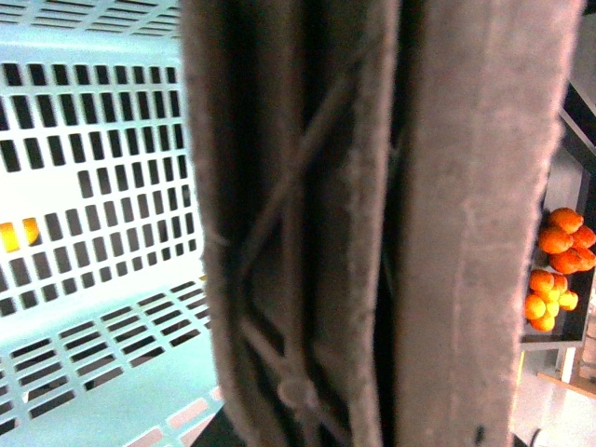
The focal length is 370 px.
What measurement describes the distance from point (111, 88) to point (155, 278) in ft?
0.524

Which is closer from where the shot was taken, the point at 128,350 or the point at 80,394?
the point at 80,394

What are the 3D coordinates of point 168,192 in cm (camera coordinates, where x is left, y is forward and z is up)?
(11.1, 31.9, 3.1)

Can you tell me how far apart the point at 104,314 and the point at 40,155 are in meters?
0.133

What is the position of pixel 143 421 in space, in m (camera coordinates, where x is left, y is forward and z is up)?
(0.090, 0.216, -0.113)

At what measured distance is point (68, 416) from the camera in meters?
0.217

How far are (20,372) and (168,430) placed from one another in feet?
0.393

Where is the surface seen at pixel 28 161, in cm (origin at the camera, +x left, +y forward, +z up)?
(18.2, 24.9, 4.6)

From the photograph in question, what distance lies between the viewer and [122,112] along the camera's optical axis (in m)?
0.278

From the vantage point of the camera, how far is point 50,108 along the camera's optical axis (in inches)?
9.82

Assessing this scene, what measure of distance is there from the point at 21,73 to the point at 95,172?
0.247 feet

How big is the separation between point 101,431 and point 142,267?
141 mm

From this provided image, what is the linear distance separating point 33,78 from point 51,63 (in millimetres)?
15

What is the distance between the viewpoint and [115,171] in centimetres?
28.8

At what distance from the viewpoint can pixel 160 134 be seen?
0.306 meters

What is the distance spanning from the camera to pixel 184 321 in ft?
1.101

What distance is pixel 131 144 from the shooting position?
0.951 feet

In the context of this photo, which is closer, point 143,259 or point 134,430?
point 134,430

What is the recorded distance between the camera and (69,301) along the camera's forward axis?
29.1cm

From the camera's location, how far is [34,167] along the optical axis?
25.3cm

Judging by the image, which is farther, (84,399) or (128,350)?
(128,350)
